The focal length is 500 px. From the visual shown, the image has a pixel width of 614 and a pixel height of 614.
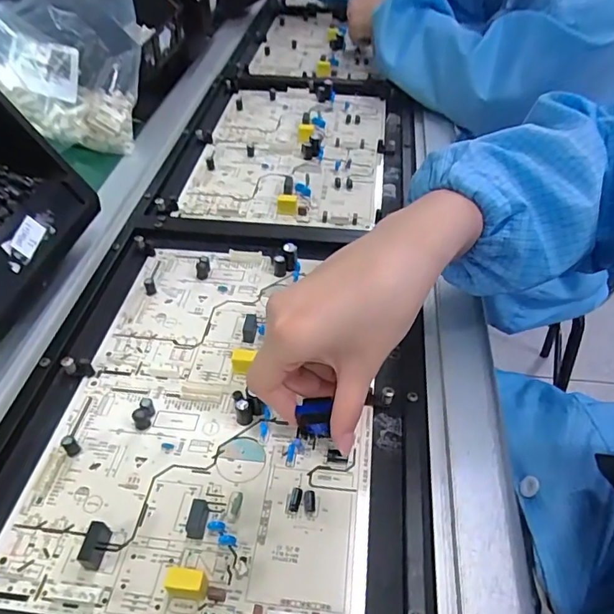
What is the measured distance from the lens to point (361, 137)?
1.907 ft

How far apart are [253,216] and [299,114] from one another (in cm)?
21.7

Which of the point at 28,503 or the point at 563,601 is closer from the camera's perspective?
the point at 28,503

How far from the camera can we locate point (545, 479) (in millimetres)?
457

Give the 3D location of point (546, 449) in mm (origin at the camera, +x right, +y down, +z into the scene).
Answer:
(241, 144, 486)

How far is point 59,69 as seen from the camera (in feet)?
1.710

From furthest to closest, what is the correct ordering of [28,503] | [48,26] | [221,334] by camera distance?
[48,26] > [221,334] > [28,503]

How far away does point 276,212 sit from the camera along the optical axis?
484 millimetres

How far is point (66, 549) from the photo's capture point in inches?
10.33

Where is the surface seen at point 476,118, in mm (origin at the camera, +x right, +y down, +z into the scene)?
(197, -216, 588)

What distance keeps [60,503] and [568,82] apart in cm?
62.6

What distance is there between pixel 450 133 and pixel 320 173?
0.633 feet

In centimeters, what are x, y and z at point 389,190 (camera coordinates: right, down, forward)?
(8.5, -11.6, 51.2)

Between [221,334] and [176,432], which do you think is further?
[221,334]

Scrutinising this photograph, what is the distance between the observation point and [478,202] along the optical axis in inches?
11.30

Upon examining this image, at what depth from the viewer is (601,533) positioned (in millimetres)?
404

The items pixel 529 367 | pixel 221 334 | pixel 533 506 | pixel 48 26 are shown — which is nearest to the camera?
pixel 221 334

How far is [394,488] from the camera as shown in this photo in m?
0.286

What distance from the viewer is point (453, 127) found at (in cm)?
60.8

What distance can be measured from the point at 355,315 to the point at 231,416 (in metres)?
0.118

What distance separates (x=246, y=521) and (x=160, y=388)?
0.114 m

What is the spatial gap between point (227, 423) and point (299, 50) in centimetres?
66.6

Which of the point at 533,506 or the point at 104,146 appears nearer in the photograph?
the point at 533,506
